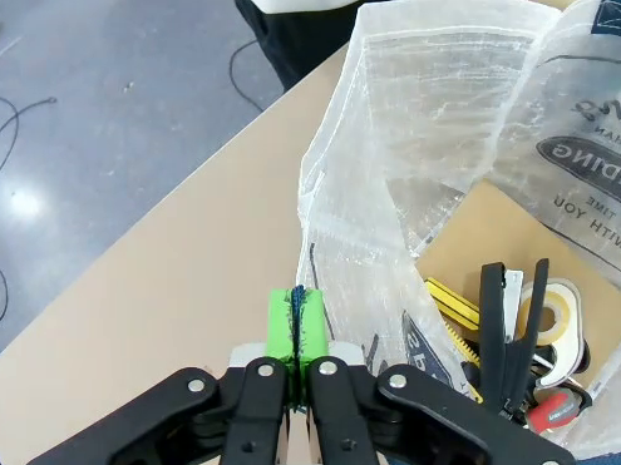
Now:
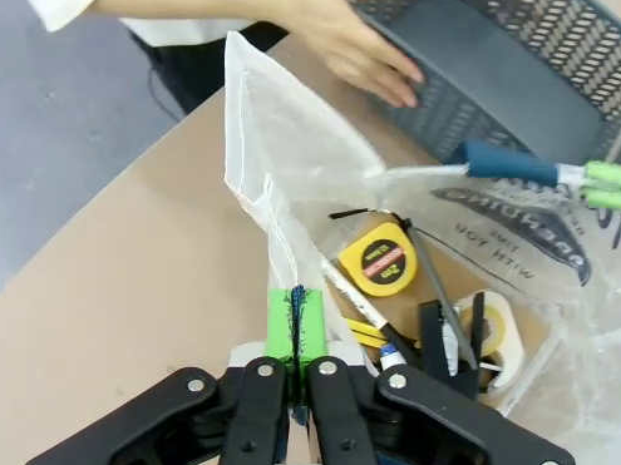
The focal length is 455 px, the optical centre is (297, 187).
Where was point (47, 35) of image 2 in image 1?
[124, 27]
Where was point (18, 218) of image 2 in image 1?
[97, 205]
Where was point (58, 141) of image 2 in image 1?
[138, 129]
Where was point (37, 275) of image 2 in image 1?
[127, 254]
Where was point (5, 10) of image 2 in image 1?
[81, 3]
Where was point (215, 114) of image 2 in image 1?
[313, 94]
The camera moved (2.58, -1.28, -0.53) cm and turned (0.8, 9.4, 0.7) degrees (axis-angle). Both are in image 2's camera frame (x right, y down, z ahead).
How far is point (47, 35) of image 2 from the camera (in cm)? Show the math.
Match in image 1: (124, 27)
Lens distortion: too large to triangulate
Estimated depth ≈ 162.6 cm
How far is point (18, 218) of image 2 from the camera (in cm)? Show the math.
Match in image 1: (97, 205)
Lens distortion: too large to triangulate
Estimated depth ≈ 135.8 cm
